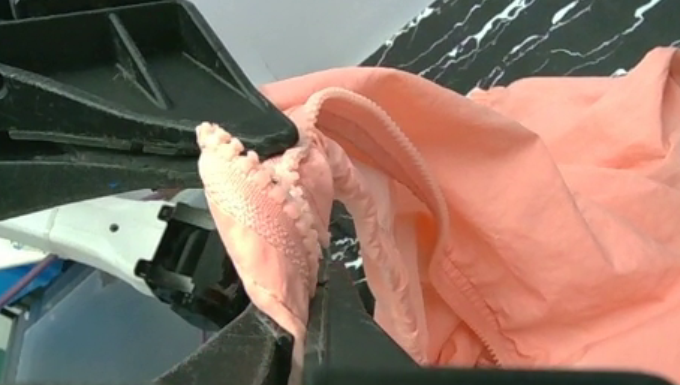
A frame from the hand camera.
I want to know how far the spot at pixel (463, 38) is from the camera. Use meters.
Roughly 0.619 metres

I'm wondering how far the spot at pixel (42, 216) is from the spot at pixel (463, 38). Use meters.
Roughly 0.401 metres

What distance is the spot at pixel (620, 161) from the camera at, in meters?
Roughly 0.404 metres

Say the depth of the spot at pixel (21, 373). Use meters.
Roughly 0.896 metres

Tell me which of the spot at pixel (63, 69) and the spot at pixel (42, 216) is more distant from the lens.
The spot at pixel (42, 216)

Which one is closer to the lens, the spot at pixel (156, 173) or the spot at pixel (667, 165), in this image?
The spot at pixel (156, 173)

Q: distance between the spot at pixel (63, 69) and the spot at pixel (156, 173), in meters?
Roughly 0.052 metres

So how far is the spot at pixel (667, 165) from the spot at pixel (620, 161), in meters?
Roughly 0.027 metres

